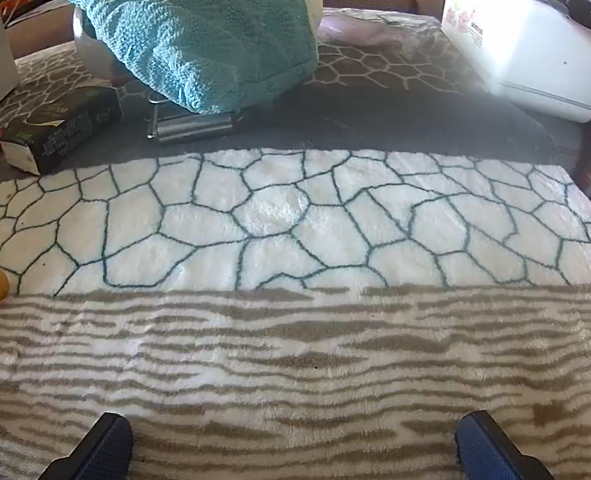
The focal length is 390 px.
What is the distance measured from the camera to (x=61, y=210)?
181 mm

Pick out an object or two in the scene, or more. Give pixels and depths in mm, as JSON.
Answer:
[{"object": "white lidded container", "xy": [527, 48], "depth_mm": 236}]

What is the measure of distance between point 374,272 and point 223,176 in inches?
3.59

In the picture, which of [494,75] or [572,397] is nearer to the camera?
[572,397]

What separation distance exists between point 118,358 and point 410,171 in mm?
161

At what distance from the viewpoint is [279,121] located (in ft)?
0.765

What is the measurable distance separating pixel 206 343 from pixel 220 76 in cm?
12.1

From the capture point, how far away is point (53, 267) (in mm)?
153

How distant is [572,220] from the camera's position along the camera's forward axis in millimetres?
174

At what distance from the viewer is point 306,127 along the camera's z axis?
22.8cm

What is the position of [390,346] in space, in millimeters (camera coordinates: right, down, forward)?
(32, 35, 124)

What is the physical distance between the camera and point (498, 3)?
0.796ft

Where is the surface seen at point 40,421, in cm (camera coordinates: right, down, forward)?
(-8.8, 5.8, 10.3)

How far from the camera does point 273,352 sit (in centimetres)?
12.4

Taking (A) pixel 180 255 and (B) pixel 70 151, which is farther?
(B) pixel 70 151

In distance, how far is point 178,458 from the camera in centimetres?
9.8

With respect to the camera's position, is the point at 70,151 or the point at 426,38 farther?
the point at 426,38

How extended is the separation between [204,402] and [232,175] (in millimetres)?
116
